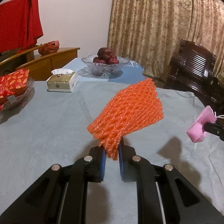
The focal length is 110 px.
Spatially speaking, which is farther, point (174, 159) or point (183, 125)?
point (183, 125)

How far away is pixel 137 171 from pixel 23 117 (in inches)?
15.75

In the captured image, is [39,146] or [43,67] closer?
[39,146]

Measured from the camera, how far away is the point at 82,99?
1.224ft

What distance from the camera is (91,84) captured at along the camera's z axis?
1.485 feet

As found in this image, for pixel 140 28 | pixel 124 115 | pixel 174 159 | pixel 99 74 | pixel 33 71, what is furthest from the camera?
pixel 140 28

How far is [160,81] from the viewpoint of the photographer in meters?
1.925

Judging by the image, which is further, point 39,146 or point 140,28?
point 140,28

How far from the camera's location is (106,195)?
0.154 m

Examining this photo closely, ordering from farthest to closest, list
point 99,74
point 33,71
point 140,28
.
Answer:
point 140,28, point 33,71, point 99,74

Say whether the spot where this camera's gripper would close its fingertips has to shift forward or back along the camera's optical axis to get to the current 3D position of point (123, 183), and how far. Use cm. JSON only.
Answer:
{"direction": "forward", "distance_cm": 4.4}

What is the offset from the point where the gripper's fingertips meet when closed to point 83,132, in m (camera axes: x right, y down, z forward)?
(-0.075, 0.017, 0.135)

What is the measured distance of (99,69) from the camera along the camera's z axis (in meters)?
0.508

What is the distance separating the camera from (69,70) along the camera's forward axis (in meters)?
0.393

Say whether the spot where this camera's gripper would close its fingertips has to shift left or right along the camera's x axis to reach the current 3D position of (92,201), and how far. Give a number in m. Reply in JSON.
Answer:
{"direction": "left", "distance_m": 0.037}

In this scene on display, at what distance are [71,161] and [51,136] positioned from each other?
3.83 inches

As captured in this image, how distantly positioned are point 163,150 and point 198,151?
0.432ft

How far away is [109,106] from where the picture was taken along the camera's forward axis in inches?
4.64

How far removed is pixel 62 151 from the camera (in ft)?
0.707

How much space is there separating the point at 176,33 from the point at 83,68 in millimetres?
1885

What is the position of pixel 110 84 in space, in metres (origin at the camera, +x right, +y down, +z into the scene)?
(-0.008, -0.122, 0.455)

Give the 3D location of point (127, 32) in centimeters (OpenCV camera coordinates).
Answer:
(32.1, -170.6, 178.8)

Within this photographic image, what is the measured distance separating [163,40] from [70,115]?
216.8cm

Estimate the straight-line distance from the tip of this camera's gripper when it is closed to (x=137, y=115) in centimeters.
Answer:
4.5

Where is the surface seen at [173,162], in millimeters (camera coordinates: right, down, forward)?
(150, 123, 205)

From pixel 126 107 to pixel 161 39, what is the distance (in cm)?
221.2

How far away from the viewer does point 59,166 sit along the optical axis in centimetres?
6.3
